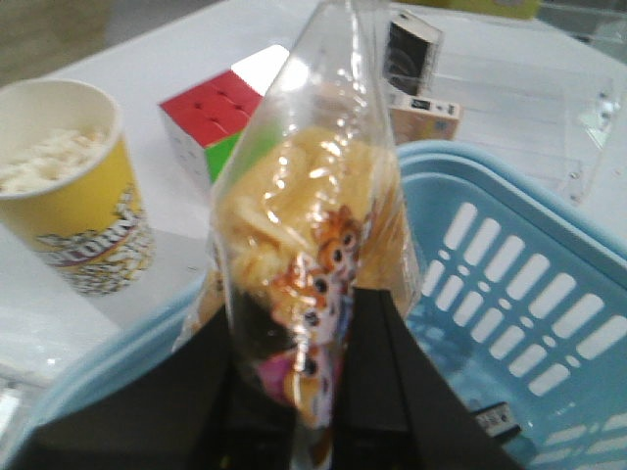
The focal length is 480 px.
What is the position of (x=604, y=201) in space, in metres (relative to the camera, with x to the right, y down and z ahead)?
(0.312, -0.013, 0.521)

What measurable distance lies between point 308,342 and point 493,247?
279mm

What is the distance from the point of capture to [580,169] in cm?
54.7

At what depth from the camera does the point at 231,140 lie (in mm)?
459

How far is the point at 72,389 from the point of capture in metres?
0.227

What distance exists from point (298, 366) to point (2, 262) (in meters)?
0.507

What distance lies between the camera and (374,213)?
0.123 m

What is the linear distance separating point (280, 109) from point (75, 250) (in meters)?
0.326

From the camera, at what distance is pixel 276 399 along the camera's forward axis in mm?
78

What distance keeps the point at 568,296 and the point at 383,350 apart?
261 mm

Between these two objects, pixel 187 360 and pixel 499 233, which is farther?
pixel 499 233

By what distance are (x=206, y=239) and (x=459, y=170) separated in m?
0.279

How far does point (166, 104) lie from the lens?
18.98 inches

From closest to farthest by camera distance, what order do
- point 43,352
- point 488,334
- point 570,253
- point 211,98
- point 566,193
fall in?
point 570,253, point 488,334, point 43,352, point 211,98, point 566,193

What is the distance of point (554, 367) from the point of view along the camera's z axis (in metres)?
0.360

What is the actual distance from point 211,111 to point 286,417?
43.3cm

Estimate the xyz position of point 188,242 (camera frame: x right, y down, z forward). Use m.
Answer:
(-0.129, 0.030, 0.492)

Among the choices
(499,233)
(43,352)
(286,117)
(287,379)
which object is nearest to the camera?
(287,379)

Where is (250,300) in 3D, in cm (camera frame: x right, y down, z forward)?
(-1.1, 1.5, 8.5)

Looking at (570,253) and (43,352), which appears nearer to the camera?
(570,253)

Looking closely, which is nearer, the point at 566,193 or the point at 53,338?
the point at 53,338

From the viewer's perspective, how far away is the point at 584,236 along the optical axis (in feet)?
0.912

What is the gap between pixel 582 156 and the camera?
22.03 inches
